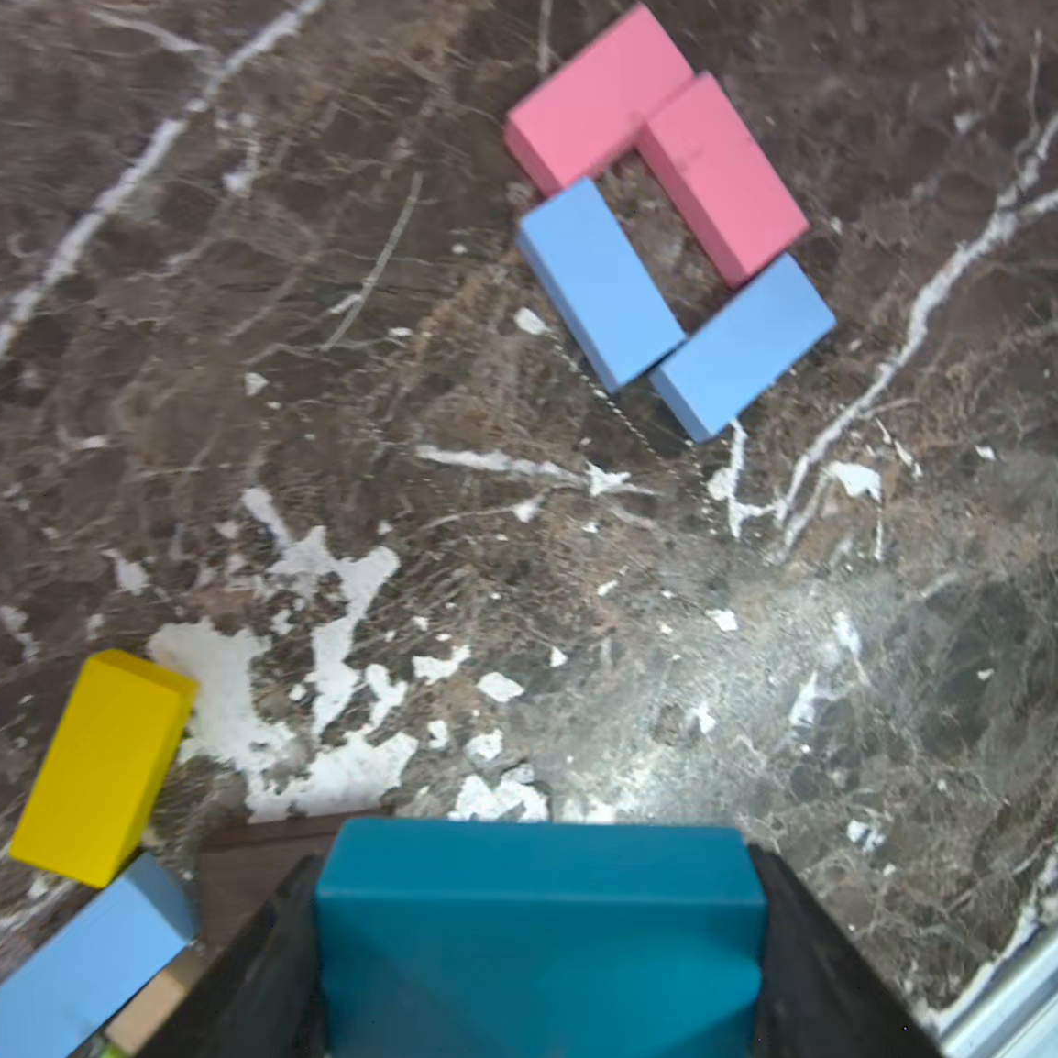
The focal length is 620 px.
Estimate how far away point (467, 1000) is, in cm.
8.2
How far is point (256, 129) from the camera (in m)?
0.207
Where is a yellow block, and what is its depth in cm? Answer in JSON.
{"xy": [103, 765], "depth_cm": 18.8}
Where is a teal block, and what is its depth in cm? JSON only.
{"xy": [541, 944], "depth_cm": 8.0}
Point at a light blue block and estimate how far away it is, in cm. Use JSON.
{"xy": [79, 972], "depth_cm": 18.7}
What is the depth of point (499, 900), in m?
0.079
